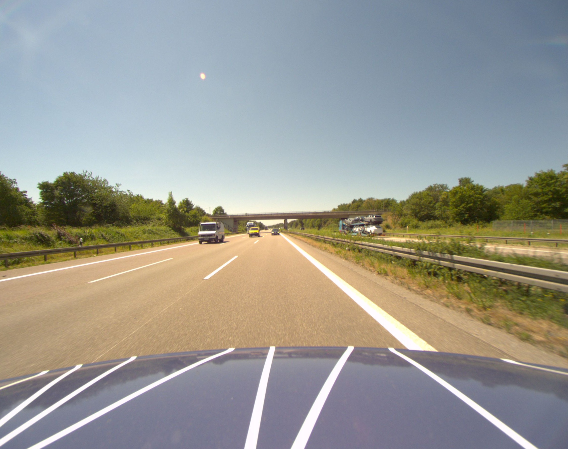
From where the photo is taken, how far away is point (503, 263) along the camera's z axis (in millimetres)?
4727

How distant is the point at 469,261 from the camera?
5.32 metres

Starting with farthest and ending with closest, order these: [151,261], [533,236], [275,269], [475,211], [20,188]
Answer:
1. [475,211]
2. [20,188]
3. [533,236]
4. [151,261]
5. [275,269]

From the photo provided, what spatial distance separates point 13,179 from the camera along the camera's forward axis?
43.4m

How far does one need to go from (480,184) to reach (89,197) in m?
90.9

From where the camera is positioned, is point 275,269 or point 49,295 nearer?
point 49,295

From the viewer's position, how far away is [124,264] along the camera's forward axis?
12.0 m

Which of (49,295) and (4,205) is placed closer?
(49,295)

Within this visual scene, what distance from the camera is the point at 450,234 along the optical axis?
3610cm

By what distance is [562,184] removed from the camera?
56.5 meters

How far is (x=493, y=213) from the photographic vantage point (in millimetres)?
61822

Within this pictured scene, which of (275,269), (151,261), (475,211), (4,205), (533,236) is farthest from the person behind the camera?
(475,211)

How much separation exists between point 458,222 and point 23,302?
7802cm

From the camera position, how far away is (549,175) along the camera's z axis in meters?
58.6

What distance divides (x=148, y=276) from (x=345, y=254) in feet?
30.6

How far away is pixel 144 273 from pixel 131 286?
233 centimetres

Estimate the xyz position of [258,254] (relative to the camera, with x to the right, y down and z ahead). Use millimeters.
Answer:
(-1632, 1925, 14443)

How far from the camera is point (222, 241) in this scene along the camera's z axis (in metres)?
30.2

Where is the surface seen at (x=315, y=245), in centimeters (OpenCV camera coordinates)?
(250, 173, 1894)

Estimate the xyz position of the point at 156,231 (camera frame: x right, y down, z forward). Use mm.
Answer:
(-18541, 983, 32576)

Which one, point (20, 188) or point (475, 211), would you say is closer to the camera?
point (20, 188)

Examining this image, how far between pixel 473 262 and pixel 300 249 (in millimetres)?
11855

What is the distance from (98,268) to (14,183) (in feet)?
181
